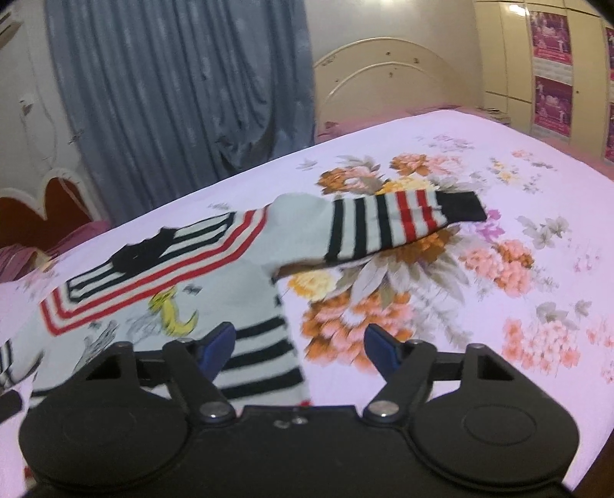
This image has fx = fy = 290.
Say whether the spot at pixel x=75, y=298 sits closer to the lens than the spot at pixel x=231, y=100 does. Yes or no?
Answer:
yes
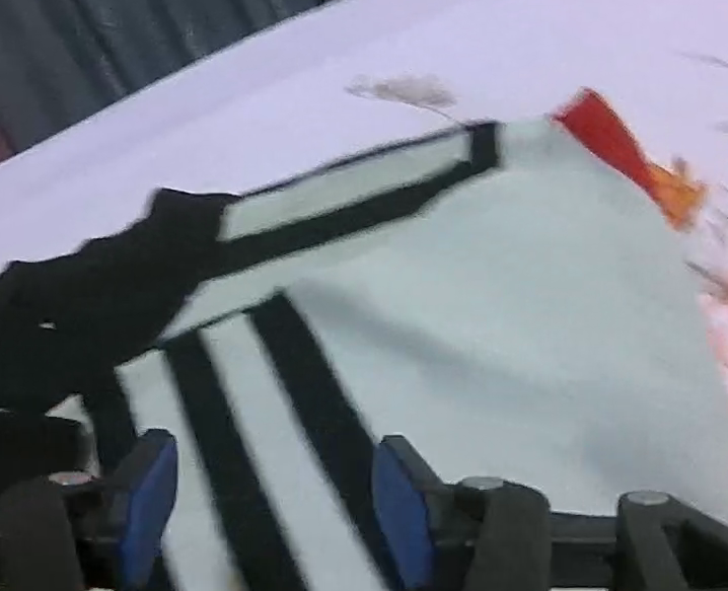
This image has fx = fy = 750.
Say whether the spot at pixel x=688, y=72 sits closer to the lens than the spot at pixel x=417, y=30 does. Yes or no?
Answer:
yes
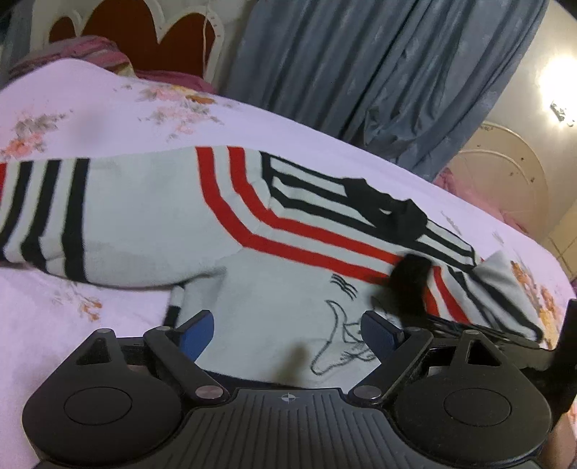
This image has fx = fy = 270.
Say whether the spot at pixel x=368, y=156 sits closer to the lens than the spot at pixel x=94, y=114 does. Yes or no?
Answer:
no
